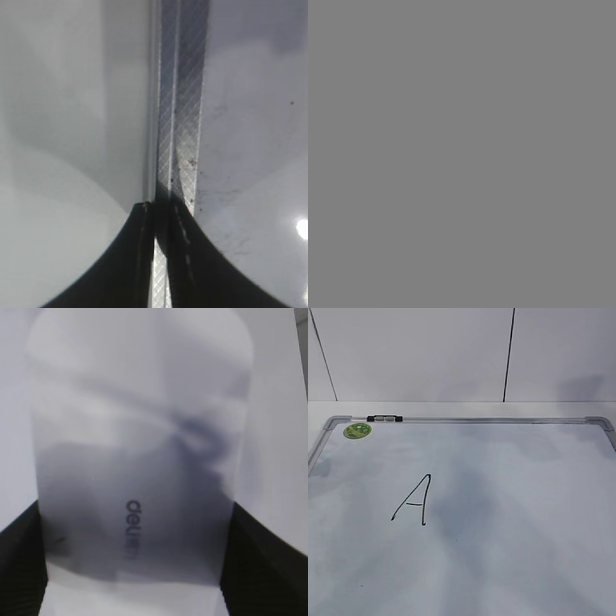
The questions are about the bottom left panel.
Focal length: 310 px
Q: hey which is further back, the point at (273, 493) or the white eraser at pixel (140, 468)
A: the point at (273, 493)
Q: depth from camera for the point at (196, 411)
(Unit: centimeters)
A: 9.4 cm
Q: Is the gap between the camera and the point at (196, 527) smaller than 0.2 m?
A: yes
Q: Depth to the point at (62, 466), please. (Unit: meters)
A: 0.098 m
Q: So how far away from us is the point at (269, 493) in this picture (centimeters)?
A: 39.1 cm
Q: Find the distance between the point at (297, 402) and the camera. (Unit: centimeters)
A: 41.5 cm
